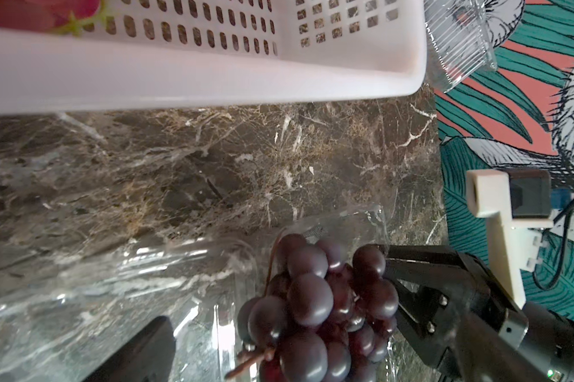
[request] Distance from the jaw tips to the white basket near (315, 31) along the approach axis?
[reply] approx. 187 mm
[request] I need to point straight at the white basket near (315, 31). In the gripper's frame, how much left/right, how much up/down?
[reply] 3 mm to the right and 74 mm up
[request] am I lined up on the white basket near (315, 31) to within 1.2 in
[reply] no
